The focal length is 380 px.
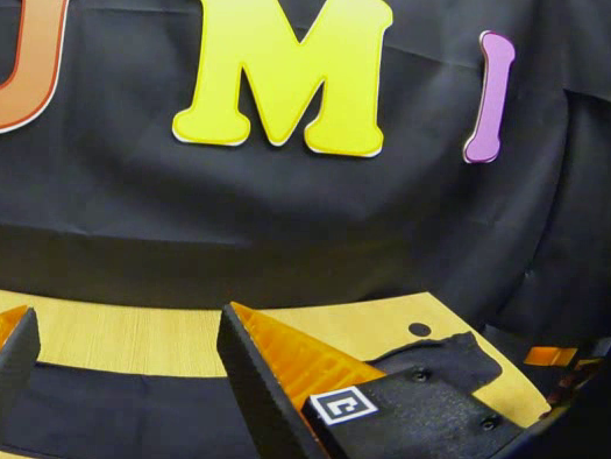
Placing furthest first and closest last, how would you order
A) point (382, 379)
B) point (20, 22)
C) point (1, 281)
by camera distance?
1. point (1, 281)
2. point (20, 22)
3. point (382, 379)

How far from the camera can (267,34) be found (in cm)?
45.4

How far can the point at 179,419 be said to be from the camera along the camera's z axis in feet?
1.24

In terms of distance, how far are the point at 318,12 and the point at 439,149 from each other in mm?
349

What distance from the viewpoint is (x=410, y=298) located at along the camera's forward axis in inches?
33.16

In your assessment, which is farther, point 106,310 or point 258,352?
point 106,310

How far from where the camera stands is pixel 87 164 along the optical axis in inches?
17.31

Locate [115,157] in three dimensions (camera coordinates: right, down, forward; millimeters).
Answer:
(-257, -110, 451)

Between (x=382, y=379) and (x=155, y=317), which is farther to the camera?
(x=155, y=317)

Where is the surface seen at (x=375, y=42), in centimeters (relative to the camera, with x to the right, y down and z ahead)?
(13.8, -31.0, 51.9)

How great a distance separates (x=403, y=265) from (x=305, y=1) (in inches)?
22.58

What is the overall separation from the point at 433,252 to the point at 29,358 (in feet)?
2.57

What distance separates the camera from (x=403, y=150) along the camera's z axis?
62.5 centimetres

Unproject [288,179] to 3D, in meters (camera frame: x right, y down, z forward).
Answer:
(-0.026, -0.083, 0.560)

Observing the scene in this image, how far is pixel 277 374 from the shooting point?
109 millimetres

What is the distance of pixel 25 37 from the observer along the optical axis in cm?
32.7

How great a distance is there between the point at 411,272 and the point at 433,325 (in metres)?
0.14

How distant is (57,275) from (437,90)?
0.75 metres

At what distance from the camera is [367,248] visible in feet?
2.28

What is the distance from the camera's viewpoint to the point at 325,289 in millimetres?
715

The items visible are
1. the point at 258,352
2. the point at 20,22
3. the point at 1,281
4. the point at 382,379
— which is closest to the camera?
the point at 382,379

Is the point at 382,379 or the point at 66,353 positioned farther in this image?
the point at 66,353

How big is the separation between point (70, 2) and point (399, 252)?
0.74 meters
